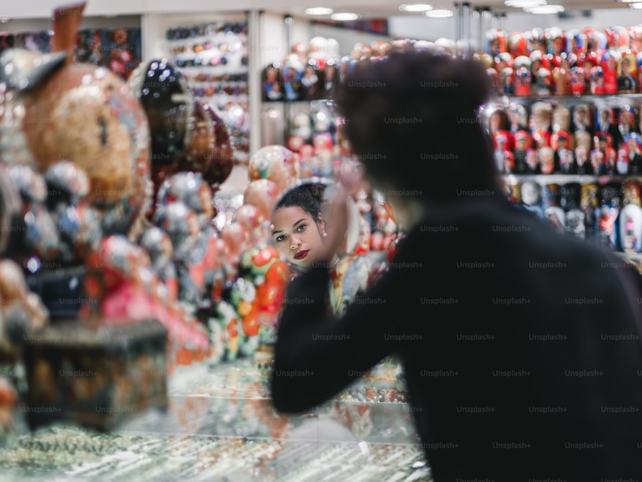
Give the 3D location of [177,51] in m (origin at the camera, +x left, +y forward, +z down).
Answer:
(0.77, 5.22, -1.02)

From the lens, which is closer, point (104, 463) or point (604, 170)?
point (104, 463)

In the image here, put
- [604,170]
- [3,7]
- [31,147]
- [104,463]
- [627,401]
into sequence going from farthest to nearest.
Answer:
[604,170]
[3,7]
[104,463]
[31,147]
[627,401]

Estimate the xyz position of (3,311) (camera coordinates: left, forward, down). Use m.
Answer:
(0.41, 1.27, 0.09)

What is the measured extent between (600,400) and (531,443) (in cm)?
9

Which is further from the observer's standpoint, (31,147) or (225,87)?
(225,87)

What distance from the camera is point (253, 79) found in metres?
5.42

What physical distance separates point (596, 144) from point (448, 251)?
441 cm

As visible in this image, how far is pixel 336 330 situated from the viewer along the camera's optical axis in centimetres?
113

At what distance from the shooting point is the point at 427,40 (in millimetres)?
5303

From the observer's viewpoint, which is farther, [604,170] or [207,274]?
[604,170]

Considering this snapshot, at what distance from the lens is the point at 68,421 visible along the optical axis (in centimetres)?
136

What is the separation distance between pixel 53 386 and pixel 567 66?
4.43 m

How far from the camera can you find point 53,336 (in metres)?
1.31

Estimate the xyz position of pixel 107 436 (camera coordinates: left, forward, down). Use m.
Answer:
(0.34, 1.55, 0.31)

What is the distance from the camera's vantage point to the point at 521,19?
17.7 ft

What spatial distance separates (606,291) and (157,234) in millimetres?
694

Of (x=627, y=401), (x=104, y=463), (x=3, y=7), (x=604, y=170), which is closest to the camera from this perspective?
(x=627, y=401)

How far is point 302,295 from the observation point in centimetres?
121

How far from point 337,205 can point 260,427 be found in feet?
2.07

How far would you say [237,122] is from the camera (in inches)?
186

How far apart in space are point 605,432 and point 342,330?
12.7 inches

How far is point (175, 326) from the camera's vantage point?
1458 millimetres
